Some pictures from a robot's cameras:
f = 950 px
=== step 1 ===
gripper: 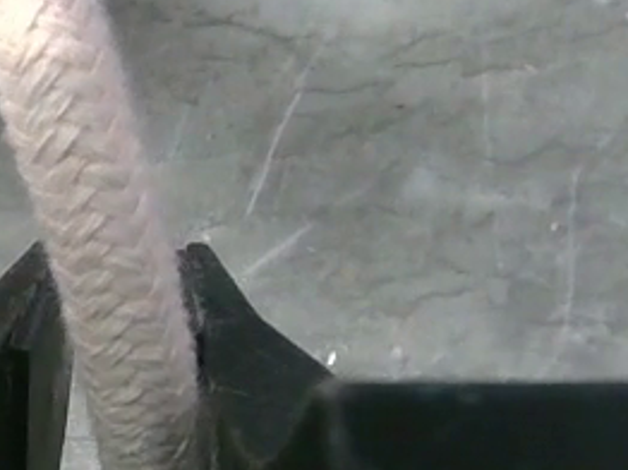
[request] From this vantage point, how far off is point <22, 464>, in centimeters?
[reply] 10.8 centimeters
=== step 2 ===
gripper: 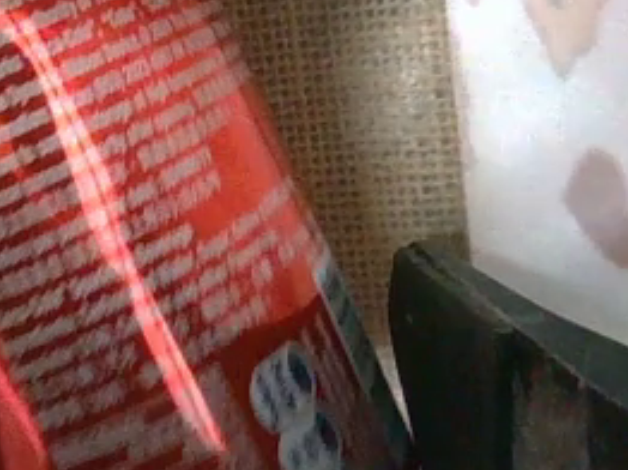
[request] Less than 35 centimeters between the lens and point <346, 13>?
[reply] Yes
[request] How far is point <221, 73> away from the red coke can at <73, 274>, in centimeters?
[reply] 3.2 centimeters
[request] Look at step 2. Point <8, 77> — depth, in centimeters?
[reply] 10.0 centimeters
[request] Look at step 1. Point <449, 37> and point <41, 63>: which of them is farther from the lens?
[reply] Point <449, 37>
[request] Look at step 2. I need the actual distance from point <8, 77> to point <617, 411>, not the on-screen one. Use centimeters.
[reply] 6.8 centimeters
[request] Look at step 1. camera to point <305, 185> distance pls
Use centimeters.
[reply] 22.5 centimeters
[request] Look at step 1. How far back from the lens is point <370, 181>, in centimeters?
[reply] 22.4 centimeters
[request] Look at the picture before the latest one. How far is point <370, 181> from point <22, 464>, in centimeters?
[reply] 13.1 centimeters
